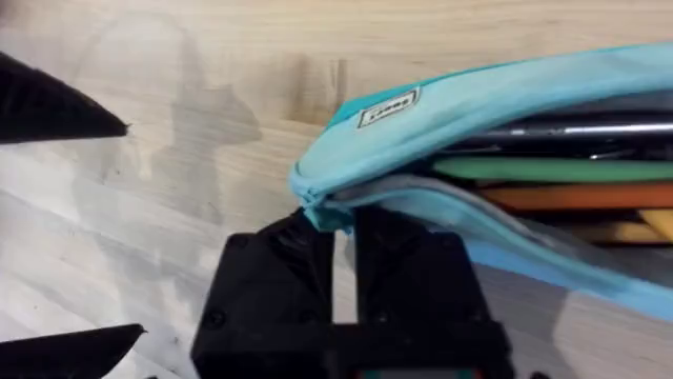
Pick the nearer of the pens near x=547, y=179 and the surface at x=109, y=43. It looks like the pens near x=547, y=179 is nearer.
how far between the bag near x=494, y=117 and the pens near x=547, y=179 Around 3.9 centimeters, point to point.
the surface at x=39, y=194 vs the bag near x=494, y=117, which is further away That's the surface at x=39, y=194.
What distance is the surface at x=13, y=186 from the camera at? Roughly 43.4 centimeters from the viewpoint.
